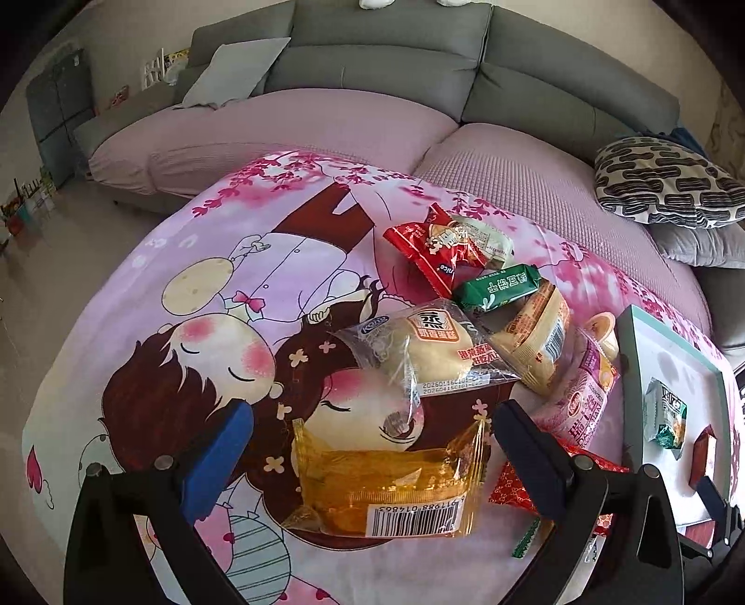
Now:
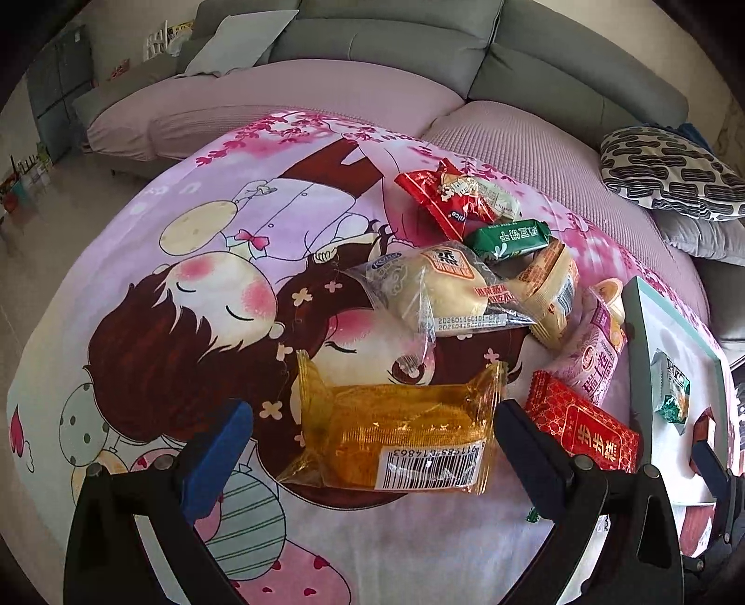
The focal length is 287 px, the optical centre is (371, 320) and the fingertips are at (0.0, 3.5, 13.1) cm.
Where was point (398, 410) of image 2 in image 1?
[384, 473]
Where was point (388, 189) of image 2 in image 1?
[379, 239]
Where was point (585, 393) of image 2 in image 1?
[571, 437]
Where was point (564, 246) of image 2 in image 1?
[555, 287]
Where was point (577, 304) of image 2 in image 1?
[569, 343]
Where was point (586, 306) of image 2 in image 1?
[577, 347]
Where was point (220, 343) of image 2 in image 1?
[225, 402]
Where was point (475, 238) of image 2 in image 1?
[463, 292]
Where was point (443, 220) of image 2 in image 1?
[432, 274]
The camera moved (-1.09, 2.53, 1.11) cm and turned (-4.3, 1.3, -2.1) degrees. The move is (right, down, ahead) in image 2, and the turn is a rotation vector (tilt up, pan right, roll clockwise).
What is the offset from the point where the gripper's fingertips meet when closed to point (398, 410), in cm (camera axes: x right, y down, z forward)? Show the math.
Same point in image 1: (384, 473)
Lens distortion: too large to triangulate
Estimated depth ~ 11.2 cm
Right of the camera = (x - centre x) * depth / focal length = (398 - 371) * 11.2 / 287 = 1.1 cm
Down from the camera = (y - centre y) * depth / focal length = (410 - 320) * 11.2 / 287 = 3.5 cm
Offset = (right, down, depth) - fingertips = (1.1, 3.5, 11.2) - (0.0, 3.5, 13.1) = (1.1, 0.0, -1.9) cm
Between the fingers? yes
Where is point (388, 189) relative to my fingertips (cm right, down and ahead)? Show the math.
Same point in image 1: (379, 239)
Lens distortion: too large to triangulate
Estimated depth ~ 24.0 cm
Right of the camera ~ 1.5 cm
Down from the camera ~ -11.9 cm
Offset = (right, down, depth) - fingertips = (1.5, -11.9, 24.0) - (0.0, 3.5, 13.1) = (1.5, -15.4, 10.9) cm
Between the fingers? no
